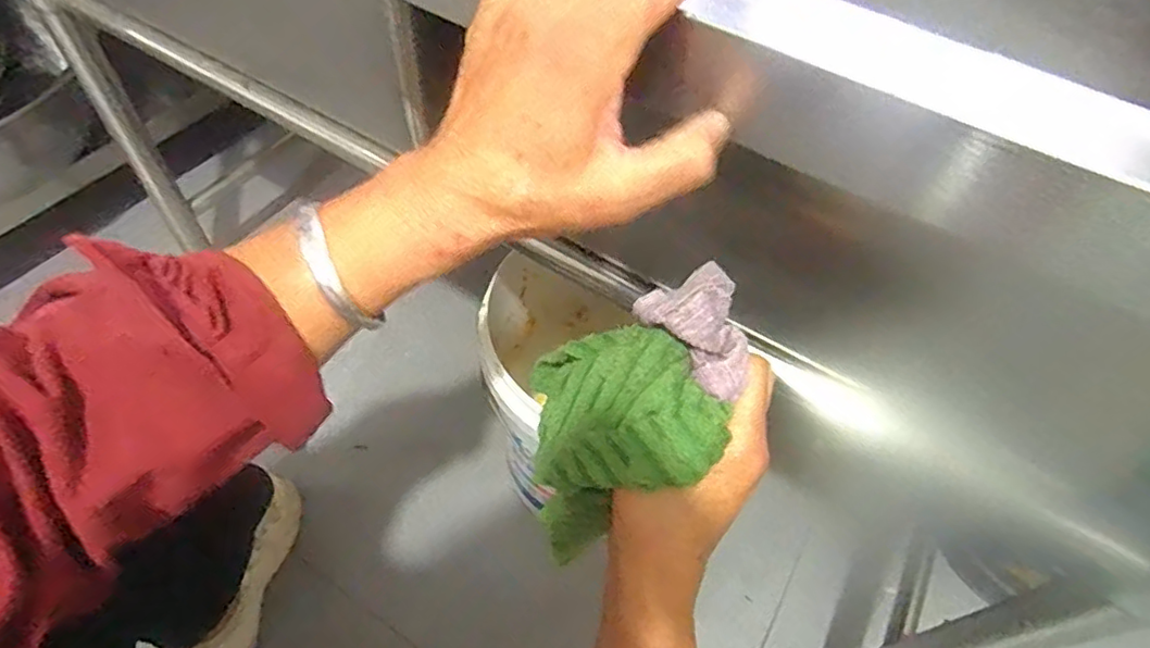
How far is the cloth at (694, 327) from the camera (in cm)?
32.2
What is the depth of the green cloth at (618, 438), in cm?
33.5
